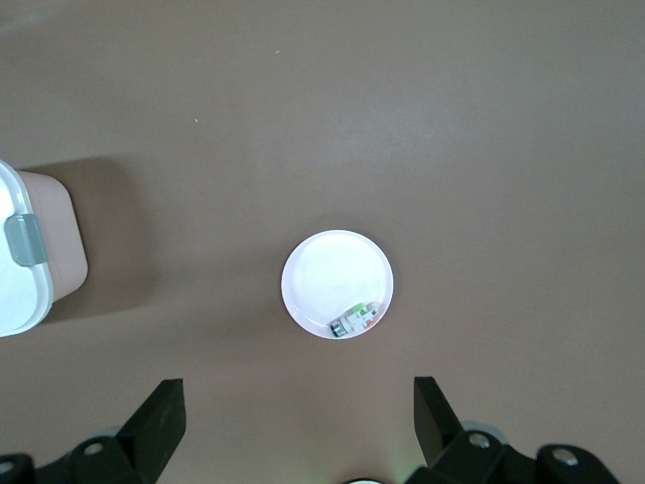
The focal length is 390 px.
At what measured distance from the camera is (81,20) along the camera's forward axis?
59.8 centimetres

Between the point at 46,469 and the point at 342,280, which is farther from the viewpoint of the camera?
the point at 342,280

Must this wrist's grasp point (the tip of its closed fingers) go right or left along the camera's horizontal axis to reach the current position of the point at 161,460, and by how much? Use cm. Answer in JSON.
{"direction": "left", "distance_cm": 4.3}

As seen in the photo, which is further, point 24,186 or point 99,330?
point 99,330

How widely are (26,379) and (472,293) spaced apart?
31.34 inches

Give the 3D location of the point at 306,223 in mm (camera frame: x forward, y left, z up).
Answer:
(648, 29, 34)

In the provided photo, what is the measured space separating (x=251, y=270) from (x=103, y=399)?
361 mm

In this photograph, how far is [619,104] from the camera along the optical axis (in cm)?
62.2

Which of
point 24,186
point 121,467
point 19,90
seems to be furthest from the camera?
point 19,90

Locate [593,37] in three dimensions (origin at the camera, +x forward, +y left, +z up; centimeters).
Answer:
(60.6, -42.1, 32.3)

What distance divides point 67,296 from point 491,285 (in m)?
0.73

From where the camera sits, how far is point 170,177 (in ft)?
2.08

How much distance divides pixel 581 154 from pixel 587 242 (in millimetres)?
147

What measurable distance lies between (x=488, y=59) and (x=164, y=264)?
0.62 meters

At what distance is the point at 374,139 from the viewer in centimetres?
62.8

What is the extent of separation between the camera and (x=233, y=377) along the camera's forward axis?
2.253 ft

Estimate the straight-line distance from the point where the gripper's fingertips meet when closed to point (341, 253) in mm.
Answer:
491

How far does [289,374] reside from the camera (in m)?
0.69

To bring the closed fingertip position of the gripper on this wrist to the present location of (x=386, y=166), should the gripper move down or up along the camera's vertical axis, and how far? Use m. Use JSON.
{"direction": "up", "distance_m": 0.184}

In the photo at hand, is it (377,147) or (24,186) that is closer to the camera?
(24,186)

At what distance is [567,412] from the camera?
70.2 centimetres

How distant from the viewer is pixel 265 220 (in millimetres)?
647

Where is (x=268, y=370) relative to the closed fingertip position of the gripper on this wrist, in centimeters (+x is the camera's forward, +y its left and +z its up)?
(52.2, 8.8, -16.4)

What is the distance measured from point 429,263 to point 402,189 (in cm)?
13.4

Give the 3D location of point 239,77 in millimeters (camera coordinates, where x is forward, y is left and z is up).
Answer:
(612, 134, 262)

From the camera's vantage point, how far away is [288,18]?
1.967 feet

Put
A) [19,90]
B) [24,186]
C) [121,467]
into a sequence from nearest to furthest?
1. [121,467]
2. [24,186]
3. [19,90]
